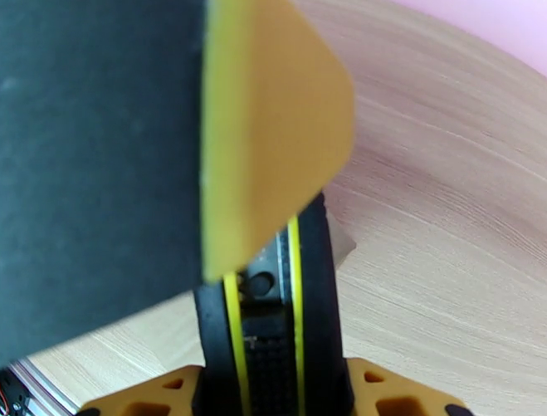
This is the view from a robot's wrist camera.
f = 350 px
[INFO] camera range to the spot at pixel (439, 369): 31 centimeters
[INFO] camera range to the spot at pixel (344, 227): 36 centimeters
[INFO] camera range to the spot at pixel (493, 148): 37 centimeters
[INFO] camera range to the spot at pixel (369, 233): 35 centimeters
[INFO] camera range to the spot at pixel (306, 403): 8 centimeters
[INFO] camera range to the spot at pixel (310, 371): 8 centimeters
